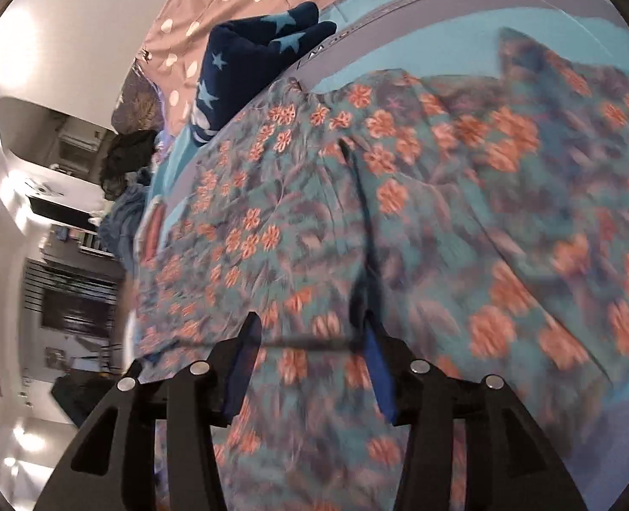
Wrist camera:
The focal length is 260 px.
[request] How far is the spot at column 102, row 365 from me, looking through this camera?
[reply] Somewhere near 3176 mm.
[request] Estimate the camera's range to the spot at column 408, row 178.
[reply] Its depth is about 124 mm.
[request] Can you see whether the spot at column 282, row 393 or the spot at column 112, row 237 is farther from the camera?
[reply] It's the spot at column 112, row 237.
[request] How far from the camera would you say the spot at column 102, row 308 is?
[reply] 3360 mm from the camera.
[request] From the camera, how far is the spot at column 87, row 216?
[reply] Roughly 2412 mm.
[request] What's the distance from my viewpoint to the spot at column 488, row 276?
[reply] 88 mm from the camera.
